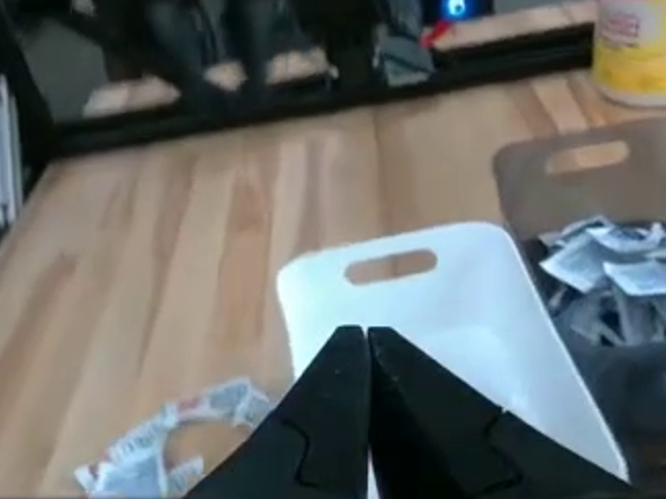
From where the camera is, is point 290,198 the more distant one compared to point 389,33?
No.
How long would a straight line from point 290,198 to point 368,31 be (mm)?
213
Depth of point 33,83 from the viewer (mm)?
705
Need the closer of point 368,31 and point 375,356 to the camera.
point 375,356
What's the distance from my viewpoint to point 430,128 (mm)?
657
Depth estimate for point 27,181, please. Measure in mm.
727
